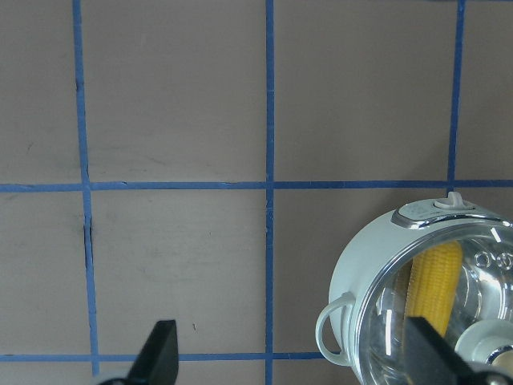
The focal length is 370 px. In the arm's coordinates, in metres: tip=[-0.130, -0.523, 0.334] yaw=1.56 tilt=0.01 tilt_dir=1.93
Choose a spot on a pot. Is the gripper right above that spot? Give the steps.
Pot: pixel (357, 273)
Spot straight below the gripper: (265, 211)
Gap right in the picture ≈ 0.096 m
Gap up in the picture ≈ -0.054 m
Picture right, in the arm's axes = (cos(yaw), sin(yaw)) = (cos(1.56), sin(1.56)) = (0.011, 1.000)
Picture up, in the arm's axes = (-sin(yaw), cos(yaw)) = (-1.000, 0.011)
Move = gap right * picture right + gap up * picture up = 0.096 * (0.011, 1.000) + (-0.054) * (-1.000, 0.011) = (0.055, 0.095) m
Target = tip + move = (-0.130, -0.523) + (0.055, 0.095) = (-0.075, -0.428) m
Distance to move = sqrt(0.055^2 + 0.095^2) = 0.110 m
Lined up (within 0.02 m)? 0.110 >= 0.02, so no
